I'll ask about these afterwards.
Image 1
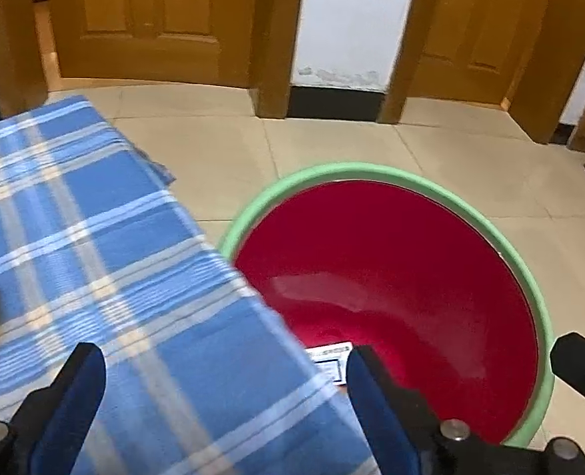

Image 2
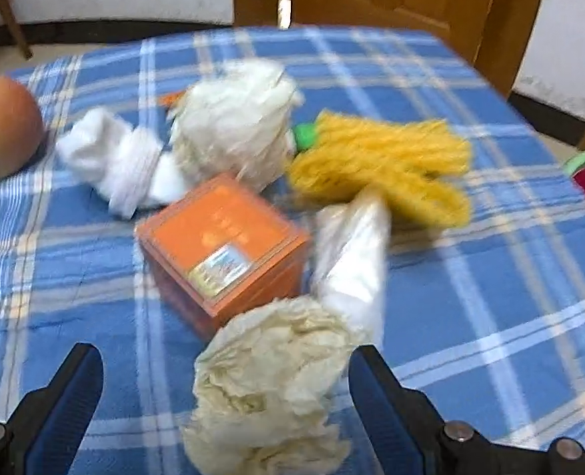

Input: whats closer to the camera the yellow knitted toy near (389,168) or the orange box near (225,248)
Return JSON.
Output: {"answer": "orange box"}
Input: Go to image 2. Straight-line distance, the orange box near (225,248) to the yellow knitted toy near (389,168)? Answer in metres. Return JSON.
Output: {"answer_m": 0.080}
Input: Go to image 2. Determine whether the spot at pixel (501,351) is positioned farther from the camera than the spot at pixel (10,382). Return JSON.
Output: {"answer": true}
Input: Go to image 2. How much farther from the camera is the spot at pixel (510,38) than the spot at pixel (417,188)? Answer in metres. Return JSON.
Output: {"answer_m": 0.893}
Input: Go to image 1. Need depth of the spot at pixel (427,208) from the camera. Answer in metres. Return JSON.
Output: {"answer_m": 0.329}
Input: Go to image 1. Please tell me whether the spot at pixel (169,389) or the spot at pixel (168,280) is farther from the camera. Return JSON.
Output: {"answer": "spot at pixel (168,280)"}
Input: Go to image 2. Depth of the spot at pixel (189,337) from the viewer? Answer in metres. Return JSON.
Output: {"answer_m": 0.164}
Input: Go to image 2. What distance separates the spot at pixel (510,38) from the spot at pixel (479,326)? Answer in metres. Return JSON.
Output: {"answer_m": 1.269}
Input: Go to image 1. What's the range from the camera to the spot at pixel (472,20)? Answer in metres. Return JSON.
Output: {"answer_m": 1.458}
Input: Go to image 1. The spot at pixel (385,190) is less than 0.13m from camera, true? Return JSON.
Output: {"answer": false}
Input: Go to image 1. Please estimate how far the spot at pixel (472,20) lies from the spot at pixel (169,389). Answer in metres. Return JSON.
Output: {"answer_m": 1.833}
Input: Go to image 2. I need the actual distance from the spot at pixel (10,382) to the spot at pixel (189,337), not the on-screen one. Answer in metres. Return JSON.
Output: {"answer_m": 0.084}
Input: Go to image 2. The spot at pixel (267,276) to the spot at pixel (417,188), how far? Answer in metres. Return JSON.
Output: {"answer_m": 0.080}
